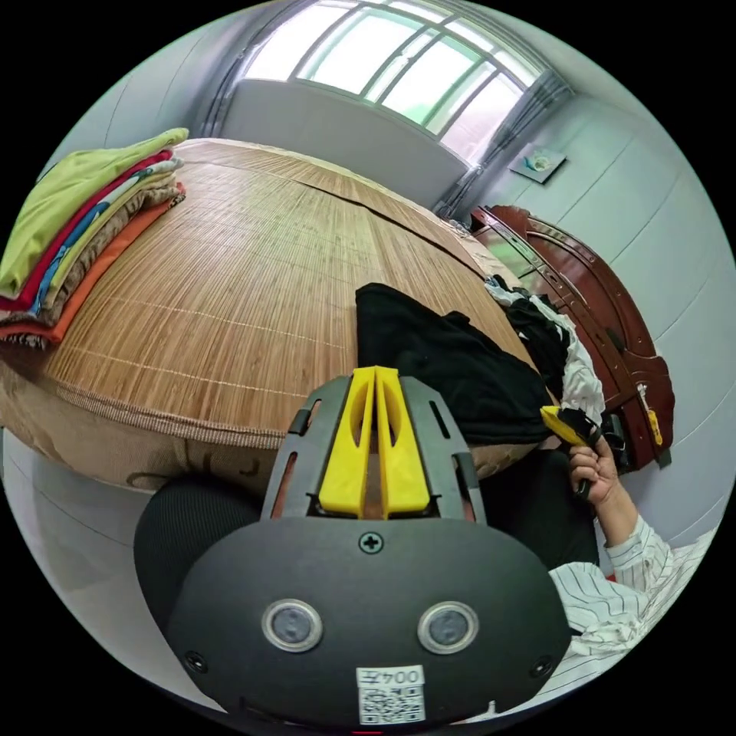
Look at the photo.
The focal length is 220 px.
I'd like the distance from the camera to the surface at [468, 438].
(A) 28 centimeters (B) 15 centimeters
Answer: (A)
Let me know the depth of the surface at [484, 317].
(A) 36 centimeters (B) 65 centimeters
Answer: (B)
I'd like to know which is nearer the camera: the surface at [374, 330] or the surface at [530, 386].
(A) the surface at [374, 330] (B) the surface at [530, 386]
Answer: (A)
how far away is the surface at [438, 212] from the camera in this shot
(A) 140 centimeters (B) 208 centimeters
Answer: (B)
